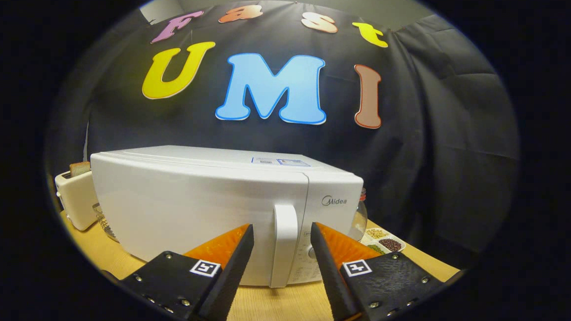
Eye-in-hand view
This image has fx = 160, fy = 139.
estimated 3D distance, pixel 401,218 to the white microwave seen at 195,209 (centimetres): 79
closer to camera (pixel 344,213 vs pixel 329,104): pixel 344,213
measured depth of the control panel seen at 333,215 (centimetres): 16
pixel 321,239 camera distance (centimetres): 11
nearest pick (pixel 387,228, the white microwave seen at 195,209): white microwave seen at 195,209
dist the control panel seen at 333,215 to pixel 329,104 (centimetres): 44
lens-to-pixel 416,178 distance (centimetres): 53
